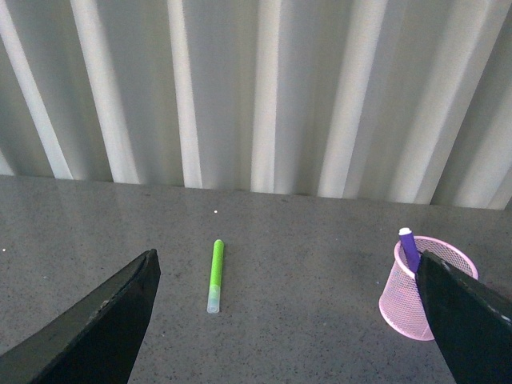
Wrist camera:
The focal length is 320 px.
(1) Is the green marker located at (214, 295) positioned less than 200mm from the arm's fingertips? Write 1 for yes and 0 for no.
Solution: 0
